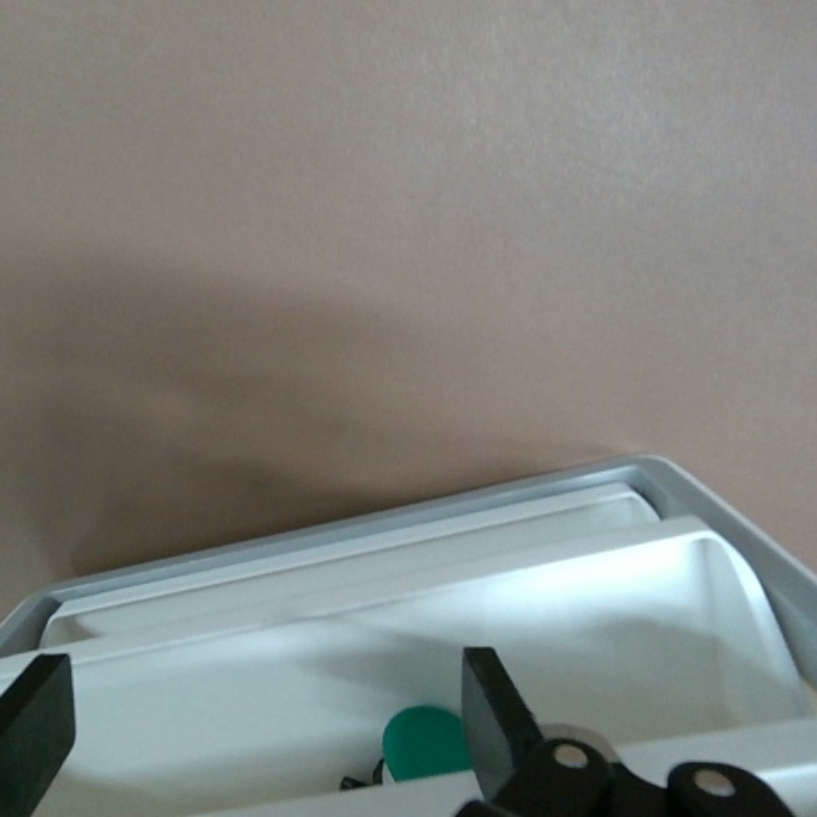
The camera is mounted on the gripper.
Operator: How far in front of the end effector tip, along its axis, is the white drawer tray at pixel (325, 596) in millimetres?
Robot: about 39 mm
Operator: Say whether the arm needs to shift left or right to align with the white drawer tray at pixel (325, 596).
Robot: right
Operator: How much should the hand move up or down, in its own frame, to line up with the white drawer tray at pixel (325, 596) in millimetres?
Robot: up 3 mm
